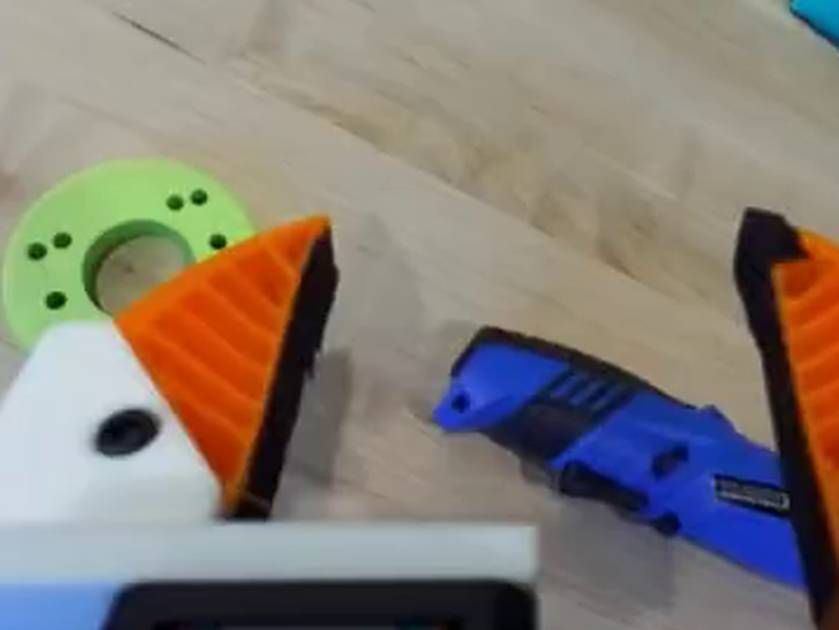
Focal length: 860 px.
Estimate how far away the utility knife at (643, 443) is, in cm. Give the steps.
True size ≈ 4.7 cm
Opposite edges: (616, 508), (664, 393)
Size in the image = sqrt((664 - 616)^2 + (508 - 393)^2) = 125 px
Depth = focal length * true size / size in the image = 860 * 4.7 / 125 = 32.3 cm
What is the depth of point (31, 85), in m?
0.339
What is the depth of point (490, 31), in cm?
41.6
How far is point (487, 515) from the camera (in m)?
0.337
